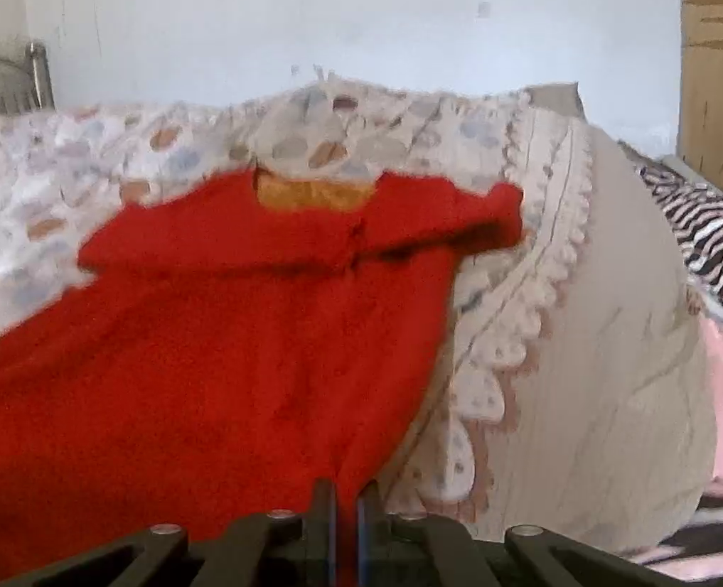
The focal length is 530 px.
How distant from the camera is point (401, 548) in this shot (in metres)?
0.091

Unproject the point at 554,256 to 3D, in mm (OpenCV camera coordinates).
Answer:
(174, -37, 463)

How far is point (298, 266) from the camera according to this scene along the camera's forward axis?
0.422 m

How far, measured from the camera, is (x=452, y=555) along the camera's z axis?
0.078 m

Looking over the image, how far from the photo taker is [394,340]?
32.0 centimetres

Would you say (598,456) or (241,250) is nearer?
(598,456)

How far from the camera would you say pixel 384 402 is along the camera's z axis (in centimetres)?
26.3

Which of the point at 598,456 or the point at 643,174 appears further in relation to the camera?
the point at 643,174

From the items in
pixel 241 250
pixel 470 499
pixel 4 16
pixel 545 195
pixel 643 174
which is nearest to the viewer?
pixel 470 499

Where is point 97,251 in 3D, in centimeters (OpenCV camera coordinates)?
(-28.6, -5.3, 53.1)

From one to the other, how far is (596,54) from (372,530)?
5.338 ft

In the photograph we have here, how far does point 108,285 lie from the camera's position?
450 millimetres

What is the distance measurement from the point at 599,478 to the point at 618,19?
1536 mm

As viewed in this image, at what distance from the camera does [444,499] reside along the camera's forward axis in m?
0.223

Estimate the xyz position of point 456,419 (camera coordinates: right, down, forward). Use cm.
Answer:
(4.9, 6.3, 26.1)

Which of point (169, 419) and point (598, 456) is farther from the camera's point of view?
point (169, 419)

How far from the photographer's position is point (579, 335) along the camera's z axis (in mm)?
334

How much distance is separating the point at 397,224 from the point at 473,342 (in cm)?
19.5

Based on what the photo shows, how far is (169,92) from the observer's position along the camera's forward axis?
1.729 m

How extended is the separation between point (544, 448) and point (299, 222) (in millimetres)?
337

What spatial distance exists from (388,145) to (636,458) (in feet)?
1.951

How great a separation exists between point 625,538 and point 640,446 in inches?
2.06

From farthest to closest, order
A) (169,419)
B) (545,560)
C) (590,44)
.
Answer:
1. (590,44)
2. (169,419)
3. (545,560)
